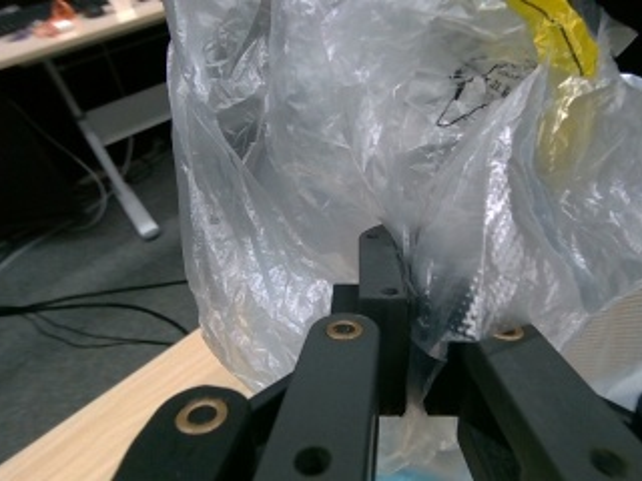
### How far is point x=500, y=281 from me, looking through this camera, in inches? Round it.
3

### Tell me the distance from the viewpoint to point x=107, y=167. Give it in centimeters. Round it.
179

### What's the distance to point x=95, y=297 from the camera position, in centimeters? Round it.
153

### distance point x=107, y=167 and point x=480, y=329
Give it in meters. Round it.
1.94

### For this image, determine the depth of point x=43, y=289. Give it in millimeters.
1603

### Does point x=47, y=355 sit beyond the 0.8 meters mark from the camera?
yes

